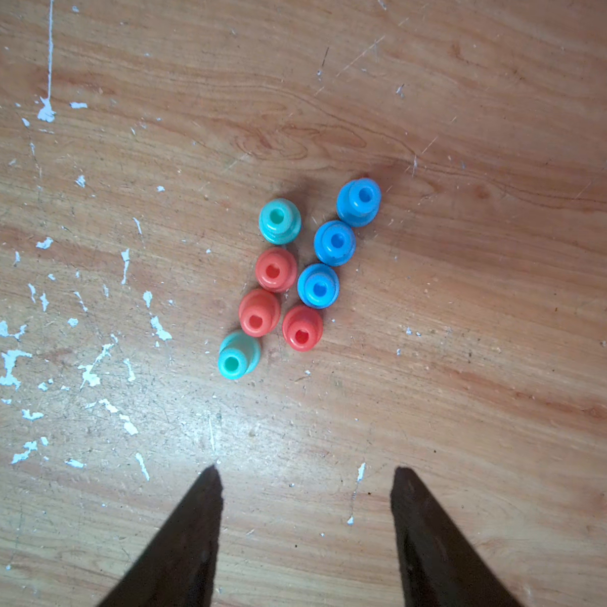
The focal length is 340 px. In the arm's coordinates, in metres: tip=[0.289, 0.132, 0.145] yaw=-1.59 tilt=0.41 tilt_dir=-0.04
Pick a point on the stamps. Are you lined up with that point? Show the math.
Stamps: at (275, 270)
Going straight down, the gripper lands at: (309, 366)
Gap right in the image ≈ -0.019 m
Gap up in the image ≈ 0.059 m
Image right, in the arm's axes = (cos(yaw), sin(yaw)) = (cos(-1.59), sin(-1.59)) = (-0.019, -1.000)
Image up, in the arm's axes = (-sin(yaw), cos(yaw)) = (1.000, -0.019)
Move = gap right * image right + gap up * image up = -0.019 * (-0.019, -1.000) + 0.059 * (1.000, -0.019) = (0.059, 0.018) m
Goal = tip + move = (0.289, 0.132) + (0.059, 0.018) = (0.348, 0.150) m
Length of the move = sqrt(0.059^2 + 0.018^2) = 0.062 m
Lined up (within 0.02 m)? 0.062 >= 0.02, so no
